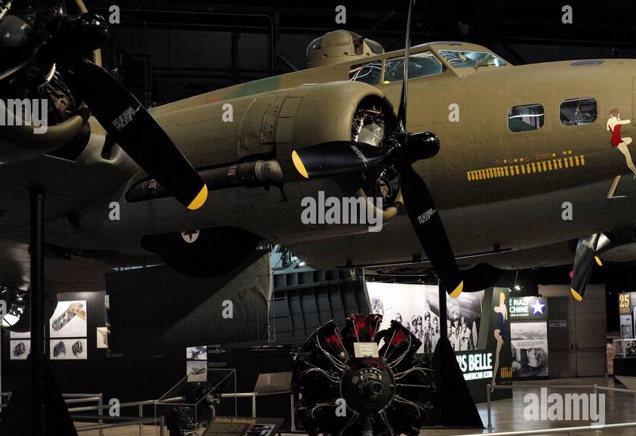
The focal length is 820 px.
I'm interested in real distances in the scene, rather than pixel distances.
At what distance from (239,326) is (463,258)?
13.7 feet

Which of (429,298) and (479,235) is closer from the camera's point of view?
(479,235)

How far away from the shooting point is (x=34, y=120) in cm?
777

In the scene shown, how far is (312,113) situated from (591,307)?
27449 millimetres

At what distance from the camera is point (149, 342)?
10.8 meters

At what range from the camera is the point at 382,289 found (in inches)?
837

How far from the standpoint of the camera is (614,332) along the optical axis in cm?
3745

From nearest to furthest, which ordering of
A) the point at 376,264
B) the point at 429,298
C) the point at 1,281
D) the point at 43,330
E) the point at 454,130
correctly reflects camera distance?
the point at 43,330 < the point at 454,130 < the point at 376,264 < the point at 1,281 < the point at 429,298

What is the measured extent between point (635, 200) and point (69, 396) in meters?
13.0

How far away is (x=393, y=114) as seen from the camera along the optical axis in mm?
9864

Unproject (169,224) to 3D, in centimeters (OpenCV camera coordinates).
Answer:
(-184, 9, 1019)

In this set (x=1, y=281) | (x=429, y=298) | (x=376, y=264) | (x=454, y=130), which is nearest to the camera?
(x=454, y=130)

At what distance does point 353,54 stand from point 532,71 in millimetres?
3693

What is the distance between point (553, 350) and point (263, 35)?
17162mm

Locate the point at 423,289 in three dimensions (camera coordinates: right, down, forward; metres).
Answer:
(2.95, 1.98, 22.62)

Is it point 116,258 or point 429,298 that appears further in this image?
point 429,298

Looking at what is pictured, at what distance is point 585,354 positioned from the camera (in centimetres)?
3345

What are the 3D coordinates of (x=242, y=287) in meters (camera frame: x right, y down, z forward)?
(-0.96, 0.89, 10.44)

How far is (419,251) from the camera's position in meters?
12.3

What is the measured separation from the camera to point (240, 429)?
8330 millimetres

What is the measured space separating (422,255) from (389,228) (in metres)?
1.02

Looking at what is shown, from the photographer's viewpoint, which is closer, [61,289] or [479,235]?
[479,235]

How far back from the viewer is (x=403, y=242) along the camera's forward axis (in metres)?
12.0
